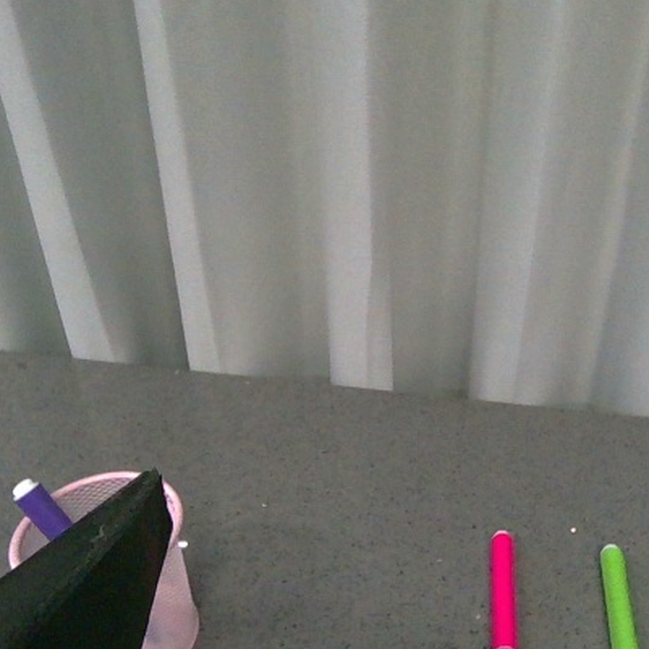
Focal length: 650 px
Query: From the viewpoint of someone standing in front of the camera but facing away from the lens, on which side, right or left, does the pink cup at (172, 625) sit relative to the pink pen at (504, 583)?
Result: left
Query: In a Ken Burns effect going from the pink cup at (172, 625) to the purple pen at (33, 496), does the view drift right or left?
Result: left
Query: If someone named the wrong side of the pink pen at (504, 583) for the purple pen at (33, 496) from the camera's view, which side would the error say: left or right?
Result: right
